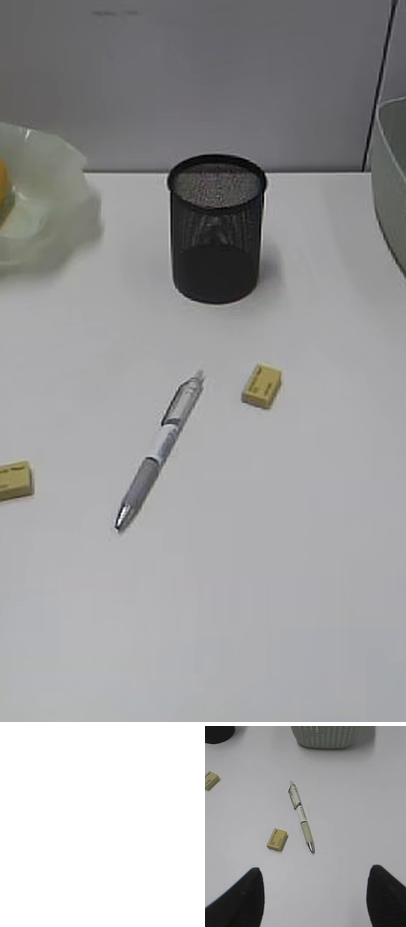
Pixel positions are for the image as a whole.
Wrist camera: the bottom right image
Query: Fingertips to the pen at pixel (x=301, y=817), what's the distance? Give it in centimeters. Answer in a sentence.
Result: From the end effector fingertips to the pen at pixel (x=301, y=817) it is 28.0 cm.
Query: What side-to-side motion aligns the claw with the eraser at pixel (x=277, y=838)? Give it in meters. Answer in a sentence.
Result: To line the gripper up with the eraser at pixel (x=277, y=838), it needs to move 0.055 m left.
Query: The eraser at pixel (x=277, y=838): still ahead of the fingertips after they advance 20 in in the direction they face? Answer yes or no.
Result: no
